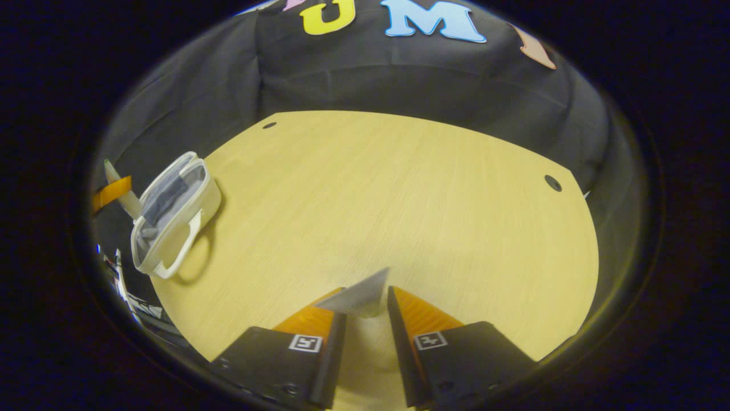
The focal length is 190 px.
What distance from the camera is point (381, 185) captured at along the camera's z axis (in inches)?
9.75

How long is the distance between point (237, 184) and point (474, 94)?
0.73m

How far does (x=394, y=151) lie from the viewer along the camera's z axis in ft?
1.01

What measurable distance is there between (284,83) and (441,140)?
88.8cm

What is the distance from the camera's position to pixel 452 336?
0.197ft

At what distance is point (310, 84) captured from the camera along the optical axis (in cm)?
63.3

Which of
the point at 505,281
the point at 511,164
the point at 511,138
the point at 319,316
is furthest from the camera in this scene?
the point at 511,138

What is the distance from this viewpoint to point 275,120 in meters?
0.58

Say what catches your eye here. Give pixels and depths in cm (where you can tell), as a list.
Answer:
- case [171, 220]
- wooden table [399, 188]: 24.1 cm
- small pale tube [359, 295]
- suitcase handle [170, 270]

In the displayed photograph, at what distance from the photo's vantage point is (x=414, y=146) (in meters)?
0.32

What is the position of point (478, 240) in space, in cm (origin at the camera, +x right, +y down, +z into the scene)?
(12.8, 3.8, 17.6)

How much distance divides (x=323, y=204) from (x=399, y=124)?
0.32m

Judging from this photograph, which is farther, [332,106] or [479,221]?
[332,106]

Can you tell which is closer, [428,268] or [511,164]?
[428,268]

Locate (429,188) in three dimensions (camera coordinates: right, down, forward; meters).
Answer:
(0.088, -0.034, 0.237)

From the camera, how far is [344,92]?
614 millimetres

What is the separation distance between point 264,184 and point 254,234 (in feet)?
0.39

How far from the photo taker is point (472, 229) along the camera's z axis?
0.19m
